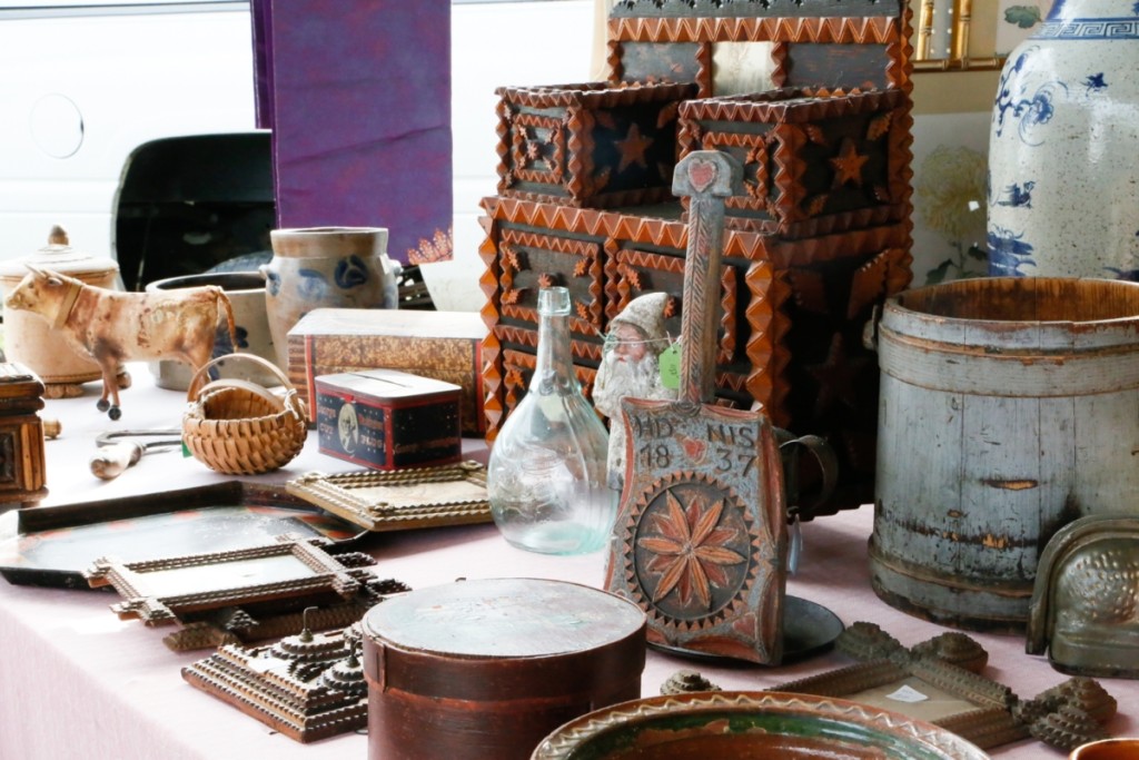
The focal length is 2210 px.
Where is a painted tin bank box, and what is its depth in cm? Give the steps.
Pixel: (388, 418)
Opposite edges: (317, 410), (461, 430)
Size in the image = √((461 - 317)² + (430 - 410)²) = 145 px
Physical size ≈ 16.0 cm
Distance from the camera = focal length · physical size / size in the image = 2210 · 16.0 / 145 = 243.9 cm
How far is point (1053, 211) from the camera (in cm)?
223.7
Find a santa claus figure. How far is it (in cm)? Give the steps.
Pixel: (630, 371)
Opposite edges: (610, 486), (649, 293)
Size in the image = √((649 - 610)² + (486 - 293)²) = 197 px
Physical size ≈ 19.2 cm
Distance from the camera = focal length · physical size / size in the image = 2210 · 19.2 / 197 = 215.4 cm
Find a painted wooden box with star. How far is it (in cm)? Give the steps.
Pixel: (756, 314)
Opposite edges: (483, 258), (875, 358)
Size in the image = √((875 - 483)² + (358 - 258)²) = 405 px
Physical size ≈ 41.2 cm
Distance from the camera = focal length · physical size / size in the image = 2210 · 41.2 / 405 = 224.8 cm
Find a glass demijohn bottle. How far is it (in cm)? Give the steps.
Pixel: (553, 452)
Opposite edges: (553, 287), (553, 552)
Size in the image = 552 - 287 = 265 px
Physical size ≈ 26.0 cm
Distance from the camera = focal length · physical size / size in the image = 2210 · 26.0 / 265 = 216.8 cm
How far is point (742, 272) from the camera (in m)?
2.19
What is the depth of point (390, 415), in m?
2.40
